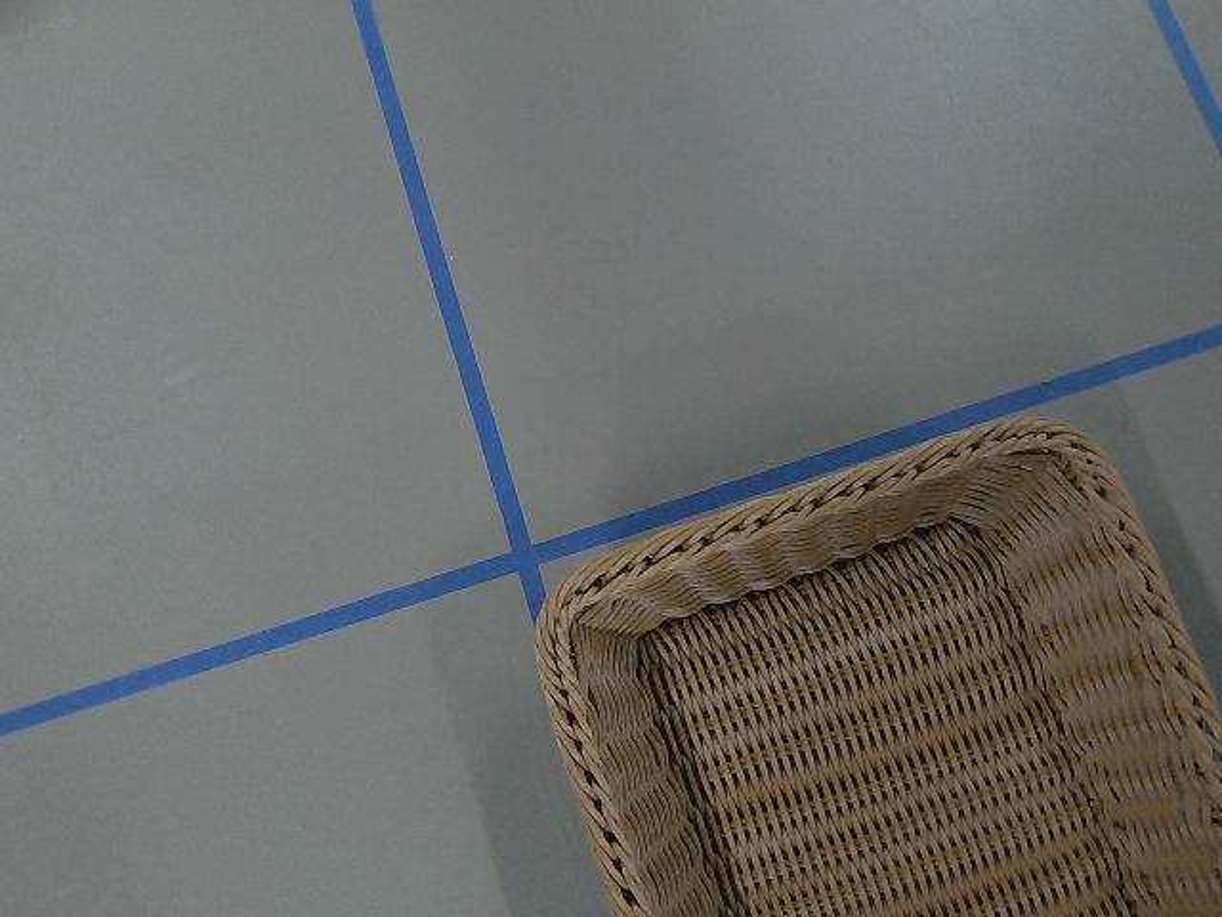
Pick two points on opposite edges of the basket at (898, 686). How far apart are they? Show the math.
Actual size ≈ 25.8 cm
Edge pixels: (543, 673), (1200, 665)
Size in pixels = √((1200 − 543)² + (673 − 665)²) = 657 px
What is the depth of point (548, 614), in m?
0.363
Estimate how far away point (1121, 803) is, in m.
0.376
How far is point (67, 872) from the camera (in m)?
0.418
